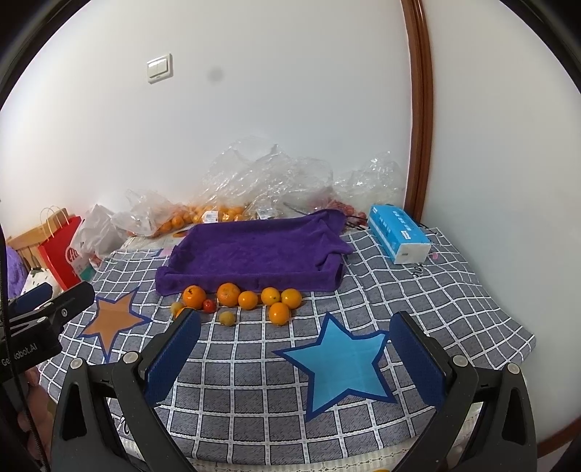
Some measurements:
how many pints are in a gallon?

There are 8 pints in a gallon.

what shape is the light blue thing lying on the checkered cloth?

It's shaped like a five-pointed star.

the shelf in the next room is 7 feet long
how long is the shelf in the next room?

7 feet

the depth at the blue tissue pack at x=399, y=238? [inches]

16.1 inches

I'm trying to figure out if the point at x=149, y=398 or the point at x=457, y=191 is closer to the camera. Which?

the point at x=149, y=398

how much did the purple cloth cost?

can't tell from the photo

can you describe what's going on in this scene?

A surface covered with a dark checkered cloth sits against a plain pale wall, with a folded purple cloth, some round fruit and a couple of star shapes on it. Clear plastic bags, some with more orange fruit inside, are piled at the back next to a blue and white package. Black gripper parts show at the lower left and right.

